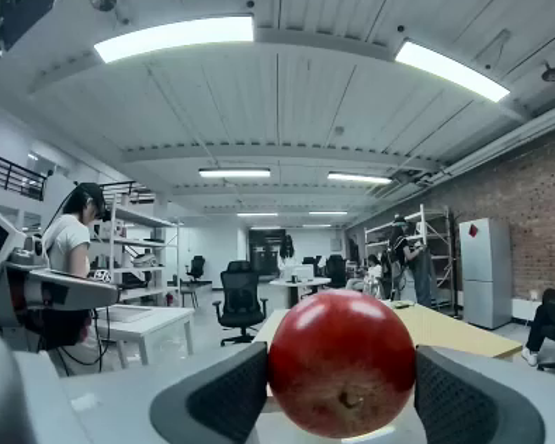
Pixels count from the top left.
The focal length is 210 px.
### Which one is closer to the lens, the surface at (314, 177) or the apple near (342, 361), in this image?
apple near (342, 361)

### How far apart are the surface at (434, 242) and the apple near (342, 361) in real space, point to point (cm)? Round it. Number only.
442

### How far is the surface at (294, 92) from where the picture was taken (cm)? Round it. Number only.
219

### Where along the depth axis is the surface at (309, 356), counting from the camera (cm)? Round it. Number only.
7

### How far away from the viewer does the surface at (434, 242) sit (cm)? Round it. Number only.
333

